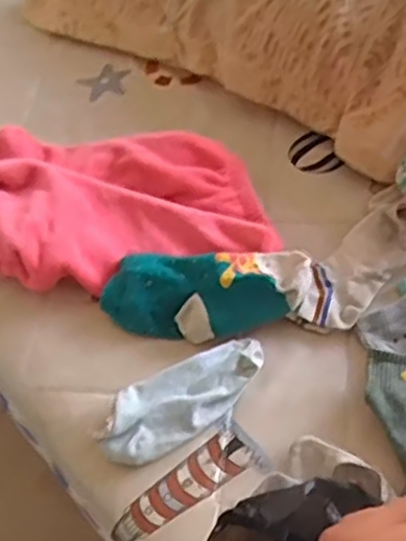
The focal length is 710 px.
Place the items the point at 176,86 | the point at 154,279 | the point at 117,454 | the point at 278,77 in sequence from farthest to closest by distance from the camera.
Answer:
the point at 176,86 → the point at 278,77 → the point at 154,279 → the point at 117,454

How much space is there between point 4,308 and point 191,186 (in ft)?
0.75

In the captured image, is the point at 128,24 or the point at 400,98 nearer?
the point at 400,98

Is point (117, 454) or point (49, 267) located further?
point (49, 267)

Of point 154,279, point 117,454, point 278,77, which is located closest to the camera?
point 117,454

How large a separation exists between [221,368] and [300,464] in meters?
0.11

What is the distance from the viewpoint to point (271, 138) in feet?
2.81

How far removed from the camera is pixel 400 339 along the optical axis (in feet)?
2.21

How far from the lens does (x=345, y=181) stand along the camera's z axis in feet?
2.59

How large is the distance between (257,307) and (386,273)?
139mm

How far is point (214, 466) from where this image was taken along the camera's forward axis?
0.62m

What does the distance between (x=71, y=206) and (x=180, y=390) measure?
22.9 cm

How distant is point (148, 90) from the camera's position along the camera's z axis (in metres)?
0.96

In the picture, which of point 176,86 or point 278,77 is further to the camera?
point 176,86

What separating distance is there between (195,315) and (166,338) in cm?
3.9

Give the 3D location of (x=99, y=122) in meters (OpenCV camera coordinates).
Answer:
(-0.126, -0.181, 0.923)

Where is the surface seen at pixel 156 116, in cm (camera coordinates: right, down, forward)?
(-5.8, -19.5, 94.4)

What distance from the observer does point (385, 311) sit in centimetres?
67.2

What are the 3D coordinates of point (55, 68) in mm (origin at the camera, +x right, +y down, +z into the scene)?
(-190, -262, 988)

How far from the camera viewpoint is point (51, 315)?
28.99 inches

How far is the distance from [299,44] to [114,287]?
341 millimetres

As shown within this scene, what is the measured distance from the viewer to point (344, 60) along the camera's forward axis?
76.5 cm

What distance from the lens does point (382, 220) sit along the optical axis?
2.372 feet
